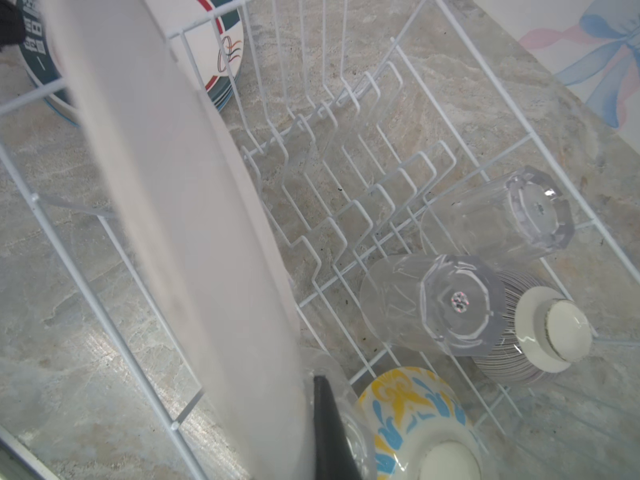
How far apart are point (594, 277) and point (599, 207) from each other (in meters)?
0.093

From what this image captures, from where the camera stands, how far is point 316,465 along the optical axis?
6.2 centimetres

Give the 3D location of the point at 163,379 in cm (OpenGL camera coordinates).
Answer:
(-14.4, -12.0, -24.0)

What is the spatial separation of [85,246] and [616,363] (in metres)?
0.610

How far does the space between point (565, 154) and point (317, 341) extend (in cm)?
42.0

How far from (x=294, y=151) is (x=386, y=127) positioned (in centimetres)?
12.1

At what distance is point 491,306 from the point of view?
0.196 metres

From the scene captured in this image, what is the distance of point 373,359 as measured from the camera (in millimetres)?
273

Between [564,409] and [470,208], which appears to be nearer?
[470,208]

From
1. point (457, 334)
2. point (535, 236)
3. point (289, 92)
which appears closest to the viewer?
point (457, 334)

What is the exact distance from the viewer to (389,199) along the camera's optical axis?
0.318 meters

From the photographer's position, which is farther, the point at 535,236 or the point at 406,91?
the point at 406,91

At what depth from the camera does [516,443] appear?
0.304 metres

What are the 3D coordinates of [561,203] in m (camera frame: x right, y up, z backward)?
(0.197, 0.028, -0.232)

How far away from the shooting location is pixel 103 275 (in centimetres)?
24.3

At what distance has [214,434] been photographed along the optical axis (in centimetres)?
24.2

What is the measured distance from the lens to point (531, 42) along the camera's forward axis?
0.417m
